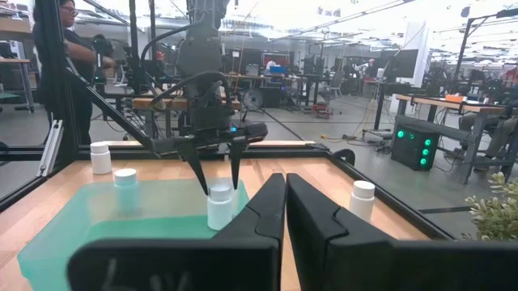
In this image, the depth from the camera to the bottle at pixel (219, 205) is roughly 42cm.
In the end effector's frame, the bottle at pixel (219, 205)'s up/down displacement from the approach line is 18cm down.
